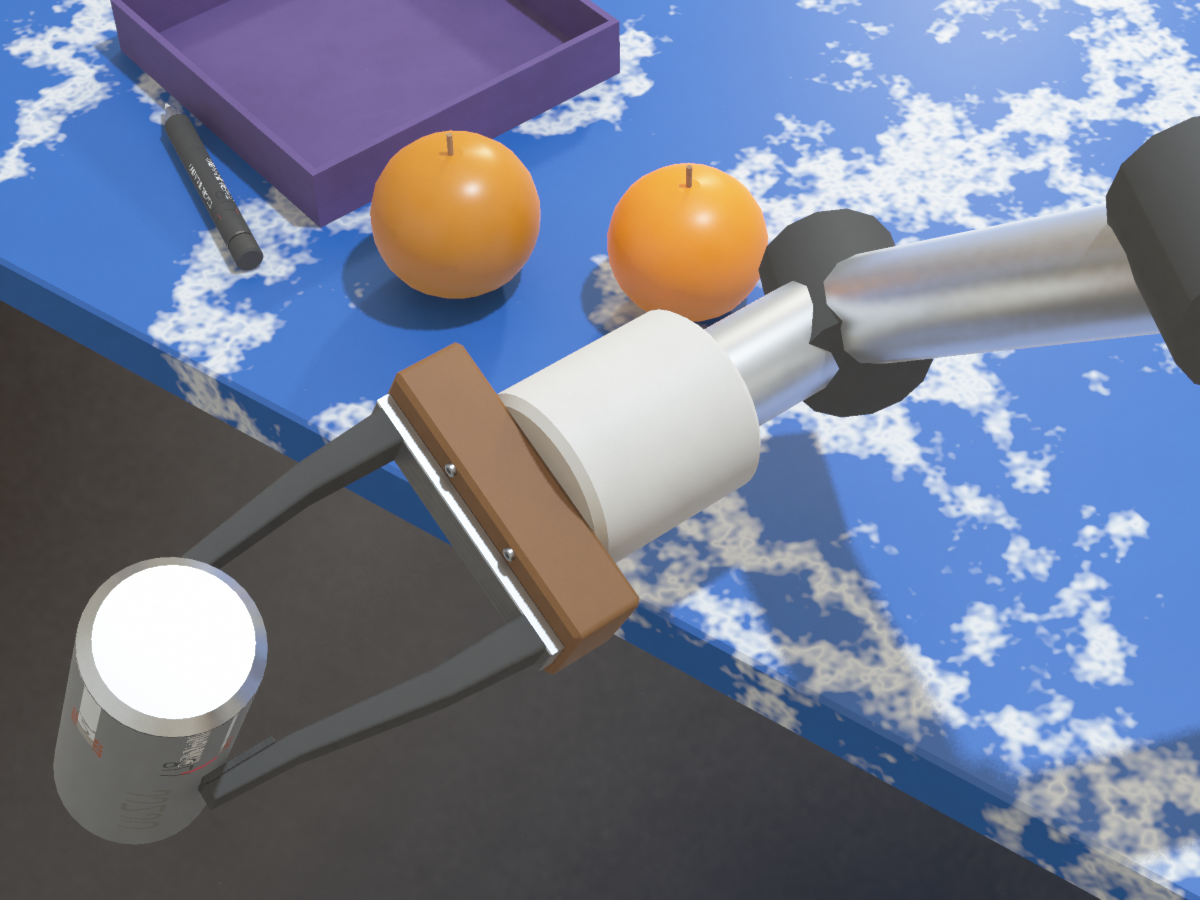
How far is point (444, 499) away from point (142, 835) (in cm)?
14.5

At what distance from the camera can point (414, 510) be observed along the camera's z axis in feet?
2.85

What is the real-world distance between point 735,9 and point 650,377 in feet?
1.35

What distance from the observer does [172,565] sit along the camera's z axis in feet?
1.99

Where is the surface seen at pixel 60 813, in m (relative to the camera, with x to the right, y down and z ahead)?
(-0.407, 0.274, 1.619)

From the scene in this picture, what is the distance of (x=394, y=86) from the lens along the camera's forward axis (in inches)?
40.39

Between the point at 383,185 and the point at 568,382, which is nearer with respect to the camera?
the point at 568,382

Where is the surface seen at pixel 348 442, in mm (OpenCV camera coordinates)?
(-82, -2, 701)

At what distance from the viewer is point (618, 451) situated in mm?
699

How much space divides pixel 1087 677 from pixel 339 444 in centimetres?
29.0

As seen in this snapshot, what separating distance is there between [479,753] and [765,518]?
2.793 ft

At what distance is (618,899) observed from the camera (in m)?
1.56

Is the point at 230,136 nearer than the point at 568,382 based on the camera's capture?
No

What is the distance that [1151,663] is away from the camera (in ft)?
2.59

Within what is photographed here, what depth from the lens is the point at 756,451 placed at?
28.82 inches

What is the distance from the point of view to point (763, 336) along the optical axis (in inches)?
29.46

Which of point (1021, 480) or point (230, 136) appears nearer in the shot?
point (1021, 480)

